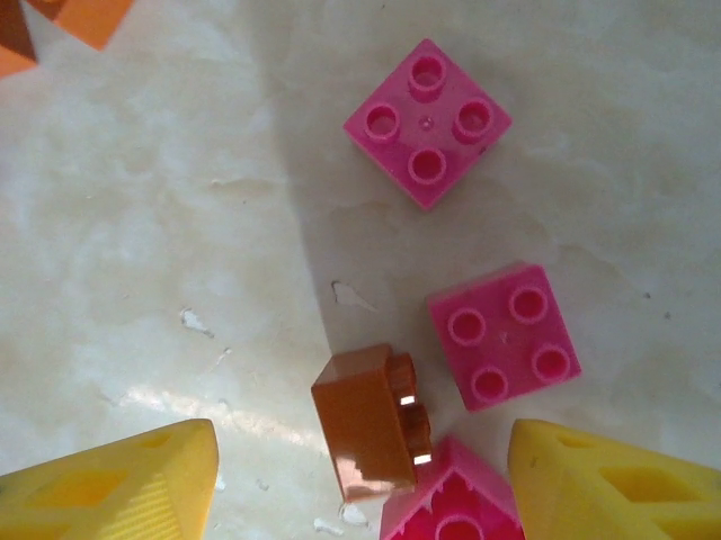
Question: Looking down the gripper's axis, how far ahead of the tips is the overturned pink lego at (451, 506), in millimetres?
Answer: In the gripper's forward direction, the gap from the tips to the overturned pink lego at (451, 506) measures 12 mm.

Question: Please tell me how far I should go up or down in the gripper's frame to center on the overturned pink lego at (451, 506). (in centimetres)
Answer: The up/down offset of the overturned pink lego at (451, 506) from the tool axis, in the tool frame, is 3.7 cm down.

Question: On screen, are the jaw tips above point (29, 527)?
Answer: Yes.

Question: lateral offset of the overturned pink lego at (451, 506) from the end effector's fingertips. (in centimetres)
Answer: Taken left-right from the claw, the overturned pink lego at (451, 506) is located 2.4 cm to the right.

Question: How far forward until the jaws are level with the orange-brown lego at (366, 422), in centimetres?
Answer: The axial distance from the jaws to the orange-brown lego at (366, 422) is 1.4 cm.

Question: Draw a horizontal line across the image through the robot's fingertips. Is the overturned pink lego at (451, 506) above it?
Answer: No.

